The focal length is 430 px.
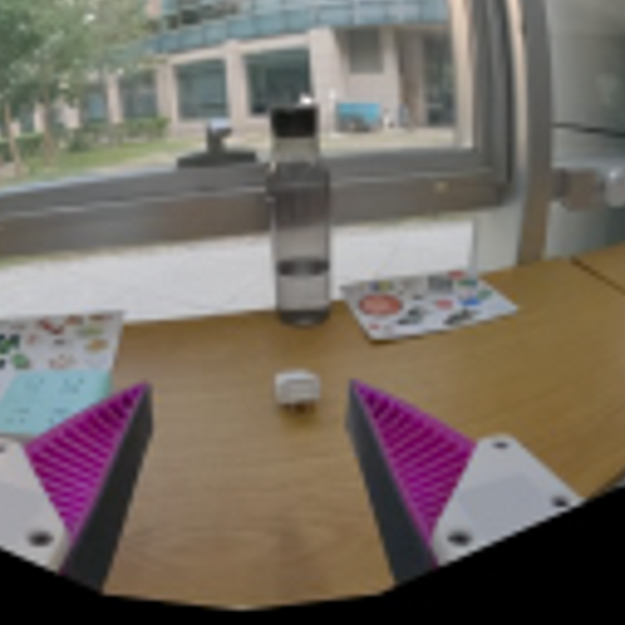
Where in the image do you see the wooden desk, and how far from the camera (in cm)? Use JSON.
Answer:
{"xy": [233, 484], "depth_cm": 30.9}

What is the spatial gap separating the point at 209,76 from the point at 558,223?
27.00 inches

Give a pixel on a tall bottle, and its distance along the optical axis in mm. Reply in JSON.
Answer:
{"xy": [302, 218], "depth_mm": 455}

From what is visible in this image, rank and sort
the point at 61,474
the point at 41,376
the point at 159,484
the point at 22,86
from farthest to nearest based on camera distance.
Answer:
1. the point at 22,86
2. the point at 41,376
3. the point at 159,484
4. the point at 61,474

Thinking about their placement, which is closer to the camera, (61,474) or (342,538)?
(61,474)

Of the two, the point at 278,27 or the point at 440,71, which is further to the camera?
the point at 440,71

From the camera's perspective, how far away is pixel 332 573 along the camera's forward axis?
0.782ft

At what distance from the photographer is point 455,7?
0.535 metres

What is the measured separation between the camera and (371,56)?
21.93 inches

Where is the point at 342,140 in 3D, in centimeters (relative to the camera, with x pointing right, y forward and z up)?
(4.9, 60.6, 25.3)

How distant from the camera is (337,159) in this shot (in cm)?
58.4

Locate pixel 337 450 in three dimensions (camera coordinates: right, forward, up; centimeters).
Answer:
(2.3, 34.1, -11.4)

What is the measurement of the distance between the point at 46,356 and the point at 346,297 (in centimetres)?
38.4

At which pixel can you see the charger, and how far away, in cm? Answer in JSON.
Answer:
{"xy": [297, 391], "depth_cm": 37.2}

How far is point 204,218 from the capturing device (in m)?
0.551

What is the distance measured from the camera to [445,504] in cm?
9.1

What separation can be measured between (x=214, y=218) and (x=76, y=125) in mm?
251

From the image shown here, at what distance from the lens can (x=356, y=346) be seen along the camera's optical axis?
475 millimetres

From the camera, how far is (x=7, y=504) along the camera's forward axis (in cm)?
7.0

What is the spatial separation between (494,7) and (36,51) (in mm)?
695
